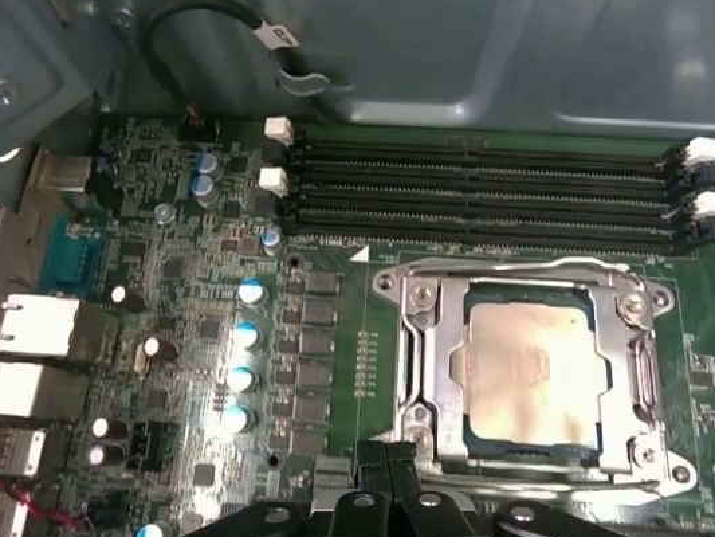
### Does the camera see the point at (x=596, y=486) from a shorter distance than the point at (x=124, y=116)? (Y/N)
Y

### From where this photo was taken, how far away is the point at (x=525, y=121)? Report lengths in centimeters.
roughly 19.8 cm

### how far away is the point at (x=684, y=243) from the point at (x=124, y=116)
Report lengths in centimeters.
roughly 21.0 cm

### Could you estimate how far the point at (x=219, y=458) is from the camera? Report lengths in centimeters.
roughly 16.8 cm

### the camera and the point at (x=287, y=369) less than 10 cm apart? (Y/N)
N

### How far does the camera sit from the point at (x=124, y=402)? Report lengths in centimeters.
roughly 17.4 cm

